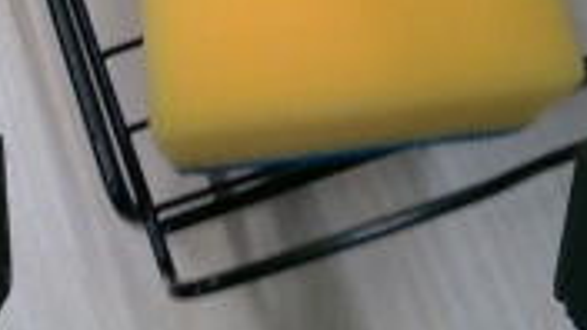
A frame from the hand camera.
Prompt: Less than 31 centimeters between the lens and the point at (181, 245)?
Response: Yes

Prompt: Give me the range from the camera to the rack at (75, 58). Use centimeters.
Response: About 18.1 centimeters

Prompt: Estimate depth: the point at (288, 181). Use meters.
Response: About 0.180 meters

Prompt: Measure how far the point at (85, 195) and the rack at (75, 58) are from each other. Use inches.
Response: About 1.4 inches

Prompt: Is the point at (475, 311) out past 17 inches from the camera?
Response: No

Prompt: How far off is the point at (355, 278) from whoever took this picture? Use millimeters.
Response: About 176 millimeters

